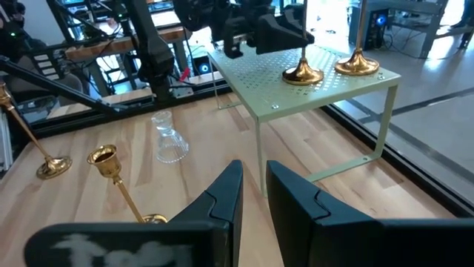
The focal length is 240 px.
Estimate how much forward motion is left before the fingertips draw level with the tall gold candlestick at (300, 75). Estimated 28.4 centimeters.
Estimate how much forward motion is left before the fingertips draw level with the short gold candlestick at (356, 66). Estimated 28.6 centimeters.
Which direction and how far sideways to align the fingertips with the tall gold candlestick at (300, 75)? Should be 8.9 centimeters right.
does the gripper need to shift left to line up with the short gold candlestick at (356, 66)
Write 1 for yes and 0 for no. 0
